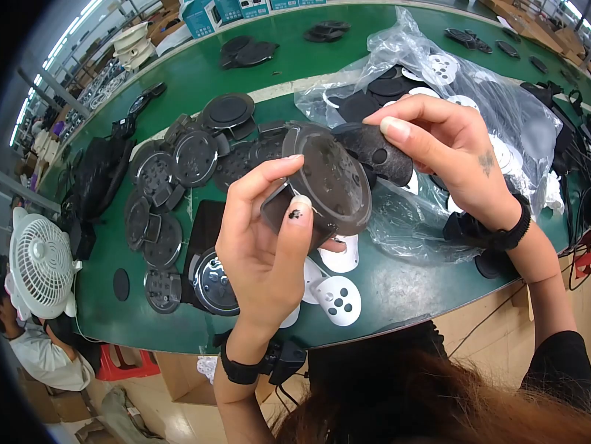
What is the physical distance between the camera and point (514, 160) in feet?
0.686

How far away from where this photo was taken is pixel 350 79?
1.107 feet

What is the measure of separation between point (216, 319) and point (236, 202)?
0.747 feet

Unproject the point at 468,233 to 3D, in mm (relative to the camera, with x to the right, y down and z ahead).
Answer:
(180, 11, 188)

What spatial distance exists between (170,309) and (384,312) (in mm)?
315

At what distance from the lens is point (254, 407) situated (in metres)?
0.241

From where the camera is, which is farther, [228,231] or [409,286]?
[409,286]

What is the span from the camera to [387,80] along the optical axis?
0.325 metres

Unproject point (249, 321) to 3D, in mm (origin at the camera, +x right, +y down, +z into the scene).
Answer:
(-37, 76, 161)

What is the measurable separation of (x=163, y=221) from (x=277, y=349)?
0.264 meters

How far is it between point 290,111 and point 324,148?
234 millimetres

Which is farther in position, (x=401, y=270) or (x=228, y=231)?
(x=401, y=270)

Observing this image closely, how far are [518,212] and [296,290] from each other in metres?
0.195

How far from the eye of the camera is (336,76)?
0.350 metres

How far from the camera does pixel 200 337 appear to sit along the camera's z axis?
0.925 ft

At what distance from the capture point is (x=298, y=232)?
12.5 centimetres

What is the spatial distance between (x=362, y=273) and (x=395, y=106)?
20.2 cm

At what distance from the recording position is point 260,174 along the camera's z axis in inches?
4.85

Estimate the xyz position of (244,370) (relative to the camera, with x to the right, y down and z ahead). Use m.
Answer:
(-0.059, 0.154, 0.197)

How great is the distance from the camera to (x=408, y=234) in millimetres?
257
